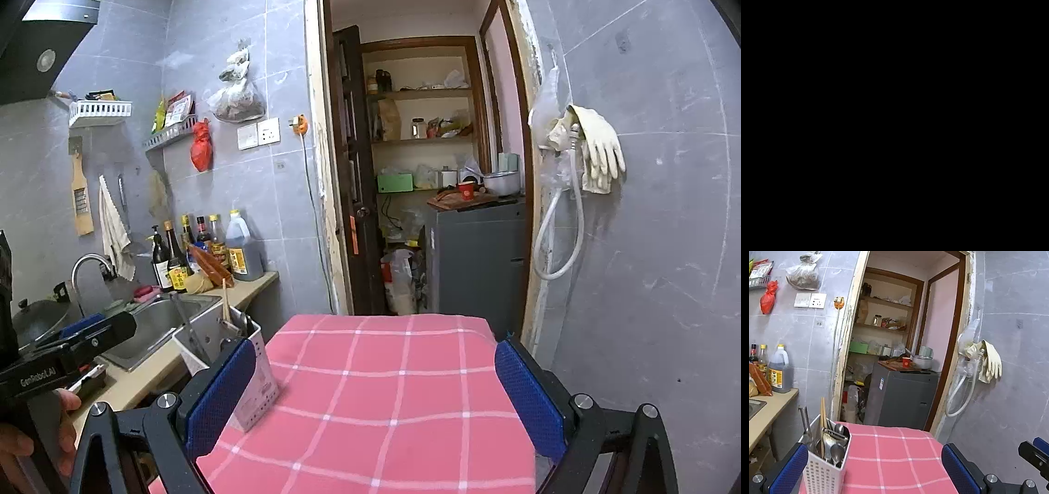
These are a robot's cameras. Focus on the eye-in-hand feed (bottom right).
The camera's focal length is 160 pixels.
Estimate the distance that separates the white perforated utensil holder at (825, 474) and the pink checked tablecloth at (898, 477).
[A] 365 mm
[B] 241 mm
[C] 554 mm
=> B
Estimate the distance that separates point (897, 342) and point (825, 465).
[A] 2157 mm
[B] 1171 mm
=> A
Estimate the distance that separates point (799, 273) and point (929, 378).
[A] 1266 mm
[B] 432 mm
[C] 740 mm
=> A
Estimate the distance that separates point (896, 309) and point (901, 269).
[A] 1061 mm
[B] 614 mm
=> B
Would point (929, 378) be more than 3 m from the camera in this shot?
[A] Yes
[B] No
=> B
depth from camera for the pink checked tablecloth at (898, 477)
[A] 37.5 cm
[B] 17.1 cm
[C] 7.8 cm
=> A
